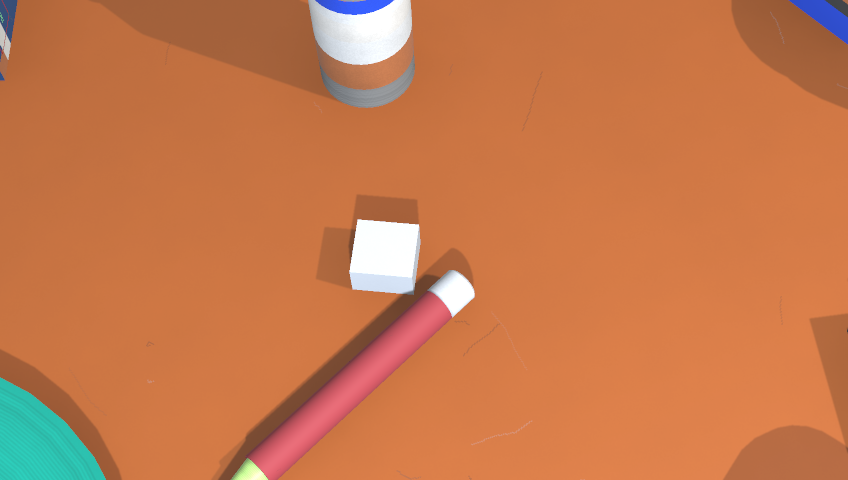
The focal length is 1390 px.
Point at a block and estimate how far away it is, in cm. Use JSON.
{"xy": [385, 257], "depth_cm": 59.0}
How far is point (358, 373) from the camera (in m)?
0.567
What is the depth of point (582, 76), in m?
0.650
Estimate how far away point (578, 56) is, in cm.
65.6
